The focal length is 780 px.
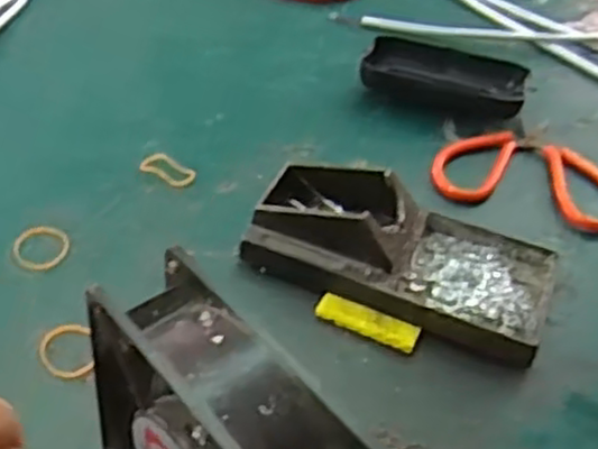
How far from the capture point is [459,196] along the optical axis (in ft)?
1.69

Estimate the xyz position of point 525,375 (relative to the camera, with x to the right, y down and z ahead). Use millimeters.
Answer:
(111, 76, 417)

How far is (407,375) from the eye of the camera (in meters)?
0.40

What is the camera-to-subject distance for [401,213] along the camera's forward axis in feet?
1.46

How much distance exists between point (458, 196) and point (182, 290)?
0.27m

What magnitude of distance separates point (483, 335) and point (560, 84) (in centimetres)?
27.2

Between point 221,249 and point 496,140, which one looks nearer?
point 221,249

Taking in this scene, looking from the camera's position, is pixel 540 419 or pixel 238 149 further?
pixel 238 149

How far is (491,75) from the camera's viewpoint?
59.8 centimetres

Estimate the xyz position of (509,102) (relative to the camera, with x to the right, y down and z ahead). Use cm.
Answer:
(14.0, -8.3, 57.1)

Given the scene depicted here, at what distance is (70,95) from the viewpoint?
0.55 meters

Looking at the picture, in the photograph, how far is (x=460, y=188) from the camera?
518 mm

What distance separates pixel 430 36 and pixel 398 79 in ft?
0.19

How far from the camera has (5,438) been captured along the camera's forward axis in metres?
0.26

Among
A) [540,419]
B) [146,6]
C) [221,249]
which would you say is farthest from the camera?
[146,6]

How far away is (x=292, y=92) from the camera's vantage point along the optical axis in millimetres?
588

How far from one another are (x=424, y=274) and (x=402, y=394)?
0.08 meters

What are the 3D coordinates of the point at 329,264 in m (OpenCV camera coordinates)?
(0.015, 0.022, 0.430)

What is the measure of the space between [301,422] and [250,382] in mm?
20

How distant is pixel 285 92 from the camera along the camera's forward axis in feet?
1.92

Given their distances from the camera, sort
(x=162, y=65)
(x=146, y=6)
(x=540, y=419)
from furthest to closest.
(x=146, y=6) → (x=162, y=65) → (x=540, y=419)

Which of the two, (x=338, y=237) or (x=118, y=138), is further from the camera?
(x=118, y=138)

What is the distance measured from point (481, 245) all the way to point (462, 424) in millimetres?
123
